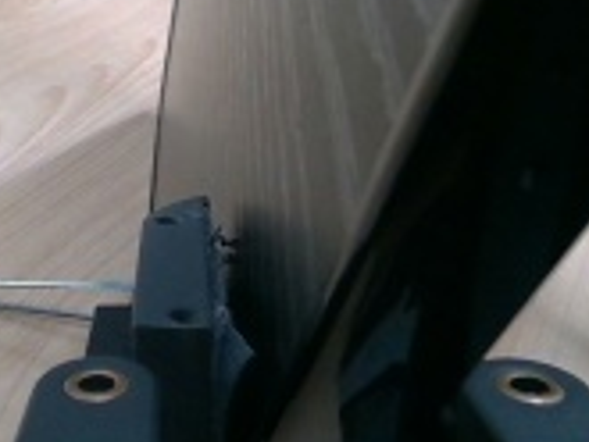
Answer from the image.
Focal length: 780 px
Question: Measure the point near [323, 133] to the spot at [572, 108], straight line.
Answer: Around 0.028 m, point to point.

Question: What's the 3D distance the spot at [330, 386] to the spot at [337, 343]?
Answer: Estimated: 0.005 m.

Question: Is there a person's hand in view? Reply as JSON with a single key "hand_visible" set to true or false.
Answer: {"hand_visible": false}

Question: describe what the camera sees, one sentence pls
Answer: A close-up of dark gripper parts with metal-rimmed holes at the bottom, in front of a dark, streaky flat panel, with a pale wood-grain surface behind.

